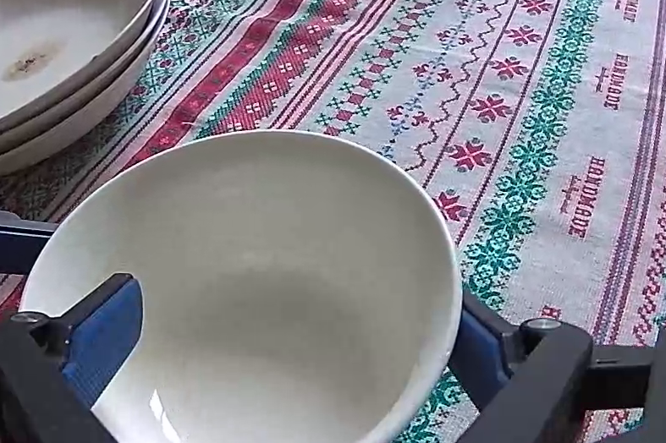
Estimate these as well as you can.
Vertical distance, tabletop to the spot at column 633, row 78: 0.0 cm.
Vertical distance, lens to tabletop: 18.3 cm.
